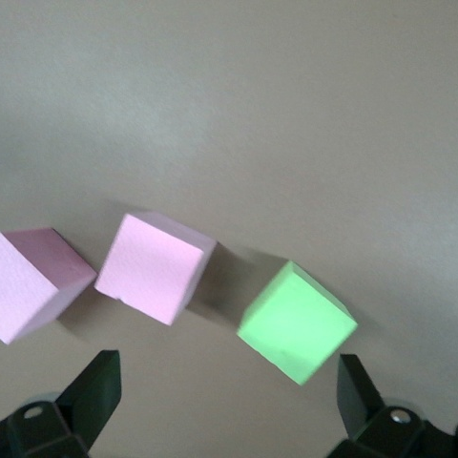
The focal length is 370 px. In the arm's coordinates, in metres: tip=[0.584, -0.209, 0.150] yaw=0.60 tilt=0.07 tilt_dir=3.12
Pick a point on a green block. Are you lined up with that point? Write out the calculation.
Green block: at (296, 322)
Going straight down, the gripper lands at: (248, 309)
Error right in the picture ≈ 0.035 m
Error up in the picture ≈ -0.004 m
Picture right, in the arm's axes = (cos(yaw), sin(yaw)) = (cos(0.60), sin(0.60)) = (0.825, 0.565)
Picture up, in the arm's axes = (-sin(yaw), cos(yaw)) = (-0.565, 0.825)
Move = error right × picture right + error up × picture up = 0.035 × (0.825, 0.565) + (-0.004) × (-0.565, 0.825) = (0.031, 0.016) m
New position = tip + move = (0.584, -0.209) + (0.031, 0.016) = (0.615, -0.193) m
Distance to move = √(0.031² + 0.016²) = 0.035 m
Lined up (within 0.02 m)? 0.035 ≥ 0.02, so no
